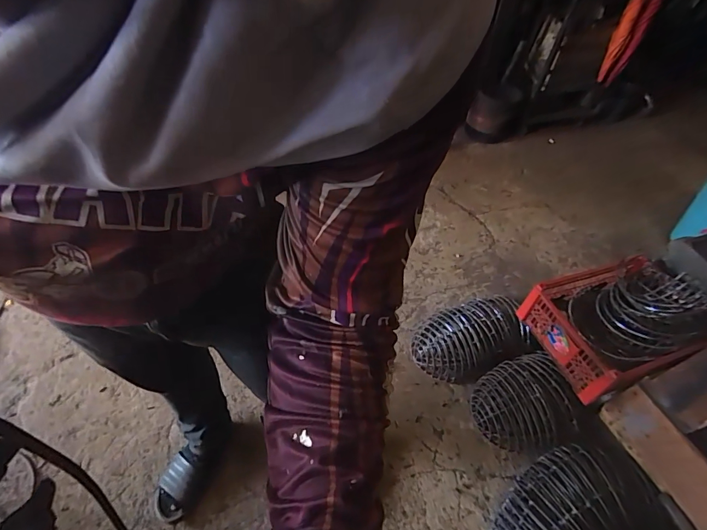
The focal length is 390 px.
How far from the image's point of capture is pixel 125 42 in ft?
0.434

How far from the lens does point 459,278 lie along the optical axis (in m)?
1.469

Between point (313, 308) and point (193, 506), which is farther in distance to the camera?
point (193, 506)

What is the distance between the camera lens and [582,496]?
0.891m

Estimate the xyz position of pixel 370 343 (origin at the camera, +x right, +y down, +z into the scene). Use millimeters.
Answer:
(12, 58, 287)

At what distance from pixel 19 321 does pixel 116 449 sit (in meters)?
0.554

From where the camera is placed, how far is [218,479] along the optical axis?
1.002 metres

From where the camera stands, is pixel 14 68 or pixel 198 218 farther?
pixel 198 218

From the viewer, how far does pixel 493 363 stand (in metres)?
1.180

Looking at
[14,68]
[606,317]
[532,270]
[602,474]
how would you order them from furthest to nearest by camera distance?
[532,270] > [606,317] > [602,474] > [14,68]

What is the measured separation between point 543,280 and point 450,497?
2.783 feet

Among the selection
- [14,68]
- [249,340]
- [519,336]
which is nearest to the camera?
[14,68]

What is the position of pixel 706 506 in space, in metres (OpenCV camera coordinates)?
(0.766, 0.525, 0.841)

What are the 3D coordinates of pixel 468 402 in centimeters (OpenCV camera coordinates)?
(34.6, 41.2, 116.5)

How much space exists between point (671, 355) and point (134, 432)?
1404 mm

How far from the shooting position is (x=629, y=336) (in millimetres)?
1032

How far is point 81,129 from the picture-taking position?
0.482 ft

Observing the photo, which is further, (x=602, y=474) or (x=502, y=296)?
(x=502, y=296)

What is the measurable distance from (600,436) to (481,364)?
0.338 metres

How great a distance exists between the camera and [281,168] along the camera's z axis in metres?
0.229

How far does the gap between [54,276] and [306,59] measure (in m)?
0.249

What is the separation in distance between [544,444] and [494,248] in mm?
772

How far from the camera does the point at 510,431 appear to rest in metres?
1.056
